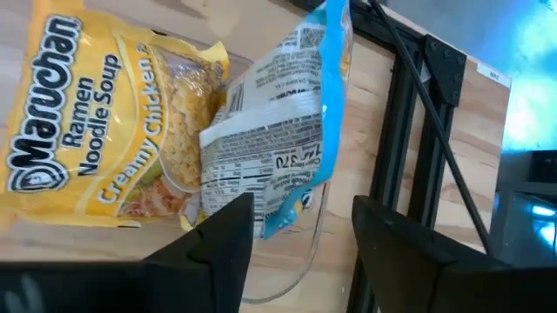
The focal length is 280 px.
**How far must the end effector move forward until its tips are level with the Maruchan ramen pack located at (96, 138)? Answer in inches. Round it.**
I'd say 2 inches.

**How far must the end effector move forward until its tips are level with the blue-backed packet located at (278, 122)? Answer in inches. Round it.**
I'd say 1 inch.

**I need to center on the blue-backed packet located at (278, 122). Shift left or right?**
Left, I think.

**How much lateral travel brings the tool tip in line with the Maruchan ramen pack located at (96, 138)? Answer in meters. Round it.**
0.11 meters left to line up with the Maruchan ramen pack located at (96, 138).

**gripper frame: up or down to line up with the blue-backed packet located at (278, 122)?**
For pointing at the blue-backed packet located at (278, 122), the required vertical shift in the gripper's frame is up.

